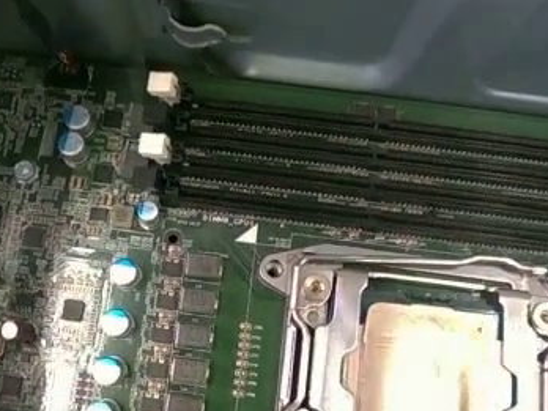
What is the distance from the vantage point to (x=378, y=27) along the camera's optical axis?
0.18 m

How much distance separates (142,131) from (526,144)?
4.91 inches

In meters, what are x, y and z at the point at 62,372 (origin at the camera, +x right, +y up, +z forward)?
(-0.062, -0.049, 0.179)

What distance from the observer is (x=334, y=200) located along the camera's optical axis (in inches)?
7.86

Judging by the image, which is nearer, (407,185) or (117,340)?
(117,340)

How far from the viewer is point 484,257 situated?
0.651ft

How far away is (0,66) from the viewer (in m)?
0.20

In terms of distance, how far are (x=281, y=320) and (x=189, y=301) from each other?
0.092 ft

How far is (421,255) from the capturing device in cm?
19.7

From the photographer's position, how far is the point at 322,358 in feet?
0.60

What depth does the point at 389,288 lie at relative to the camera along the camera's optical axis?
0.19m

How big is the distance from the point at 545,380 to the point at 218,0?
0.14 meters

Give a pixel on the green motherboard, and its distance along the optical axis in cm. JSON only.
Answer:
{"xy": [43, 311], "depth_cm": 18.3}

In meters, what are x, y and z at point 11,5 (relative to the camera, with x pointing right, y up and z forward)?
(-0.076, 0.058, 0.176)

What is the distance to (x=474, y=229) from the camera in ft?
0.66

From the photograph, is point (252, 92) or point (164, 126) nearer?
point (164, 126)

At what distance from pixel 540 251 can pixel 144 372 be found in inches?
5.05

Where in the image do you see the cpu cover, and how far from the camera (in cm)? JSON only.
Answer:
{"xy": [545, 358], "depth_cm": 18.8}

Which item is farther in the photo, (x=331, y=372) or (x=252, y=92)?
(x=252, y=92)
